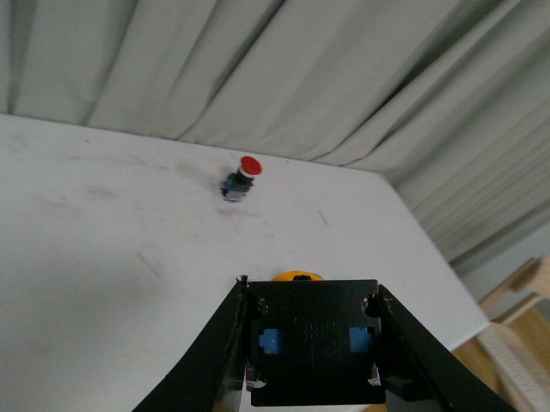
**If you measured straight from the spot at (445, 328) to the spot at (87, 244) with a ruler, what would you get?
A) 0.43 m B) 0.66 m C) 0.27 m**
B

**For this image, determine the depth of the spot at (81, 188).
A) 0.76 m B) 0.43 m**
B

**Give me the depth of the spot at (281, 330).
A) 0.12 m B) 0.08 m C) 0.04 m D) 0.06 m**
B

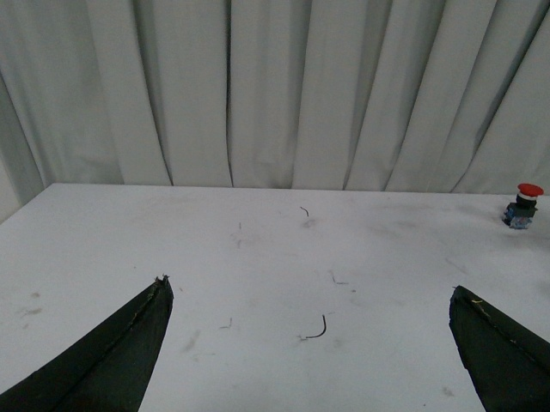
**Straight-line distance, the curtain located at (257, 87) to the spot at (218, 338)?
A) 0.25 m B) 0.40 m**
B

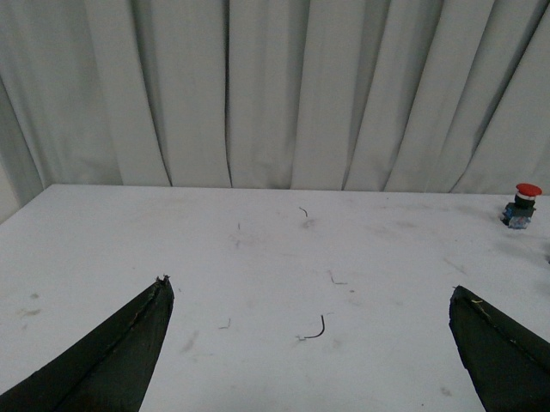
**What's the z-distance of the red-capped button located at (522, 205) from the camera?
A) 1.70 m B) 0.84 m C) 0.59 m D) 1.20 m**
C

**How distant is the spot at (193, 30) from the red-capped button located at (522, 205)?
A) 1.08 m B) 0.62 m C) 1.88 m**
B

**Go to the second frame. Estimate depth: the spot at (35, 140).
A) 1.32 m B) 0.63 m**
B

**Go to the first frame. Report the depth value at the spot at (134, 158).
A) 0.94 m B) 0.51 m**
B

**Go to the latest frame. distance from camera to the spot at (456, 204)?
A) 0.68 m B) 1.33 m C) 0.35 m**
A

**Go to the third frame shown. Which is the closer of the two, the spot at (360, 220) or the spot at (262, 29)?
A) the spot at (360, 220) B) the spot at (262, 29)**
B

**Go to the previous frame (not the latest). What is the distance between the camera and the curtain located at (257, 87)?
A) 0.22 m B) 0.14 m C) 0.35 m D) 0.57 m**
D

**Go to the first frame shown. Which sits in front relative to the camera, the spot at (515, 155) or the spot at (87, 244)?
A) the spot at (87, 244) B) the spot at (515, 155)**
A

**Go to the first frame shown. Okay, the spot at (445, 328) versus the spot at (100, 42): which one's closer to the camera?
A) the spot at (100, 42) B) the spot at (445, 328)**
A

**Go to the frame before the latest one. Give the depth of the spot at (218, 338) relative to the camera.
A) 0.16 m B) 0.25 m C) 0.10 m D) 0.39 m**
D

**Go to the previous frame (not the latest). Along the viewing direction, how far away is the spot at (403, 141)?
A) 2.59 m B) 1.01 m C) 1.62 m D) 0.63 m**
D

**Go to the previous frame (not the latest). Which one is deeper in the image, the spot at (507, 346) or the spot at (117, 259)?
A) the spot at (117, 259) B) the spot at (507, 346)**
A

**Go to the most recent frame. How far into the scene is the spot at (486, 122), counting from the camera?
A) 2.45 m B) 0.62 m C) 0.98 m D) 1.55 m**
B

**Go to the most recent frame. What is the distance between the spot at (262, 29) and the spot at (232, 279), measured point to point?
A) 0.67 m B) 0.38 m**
B

